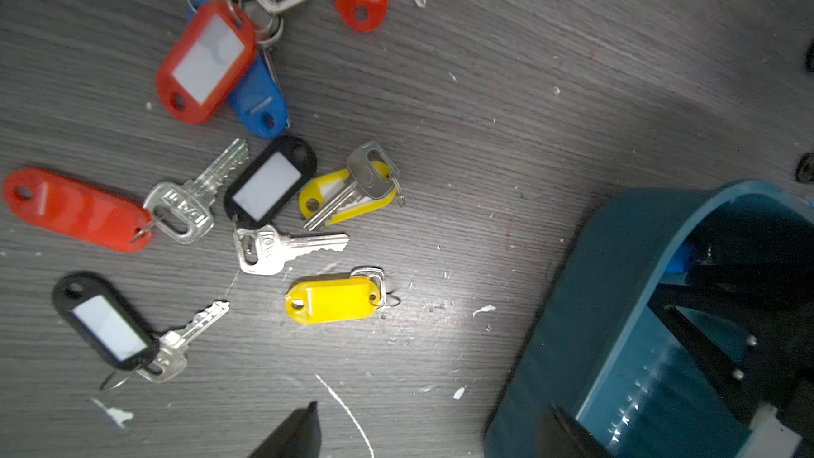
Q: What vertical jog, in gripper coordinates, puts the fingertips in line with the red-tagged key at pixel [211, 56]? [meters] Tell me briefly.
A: It's 0.100 meters up in the gripper's frame.
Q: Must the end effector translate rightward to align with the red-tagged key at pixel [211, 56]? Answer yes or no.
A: No
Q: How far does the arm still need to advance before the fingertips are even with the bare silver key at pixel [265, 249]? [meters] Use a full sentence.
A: The along-axis distance from the fingertips to the bare silver key at pixel [265, 249] works out to 0.073 meters.
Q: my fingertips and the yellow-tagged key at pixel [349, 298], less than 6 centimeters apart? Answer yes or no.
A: No
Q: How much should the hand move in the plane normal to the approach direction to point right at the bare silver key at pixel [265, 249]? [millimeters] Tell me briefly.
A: Move the gripper 77 millimeters left and 24 millimeters up.
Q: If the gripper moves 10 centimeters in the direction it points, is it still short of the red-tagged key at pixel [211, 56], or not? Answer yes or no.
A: No
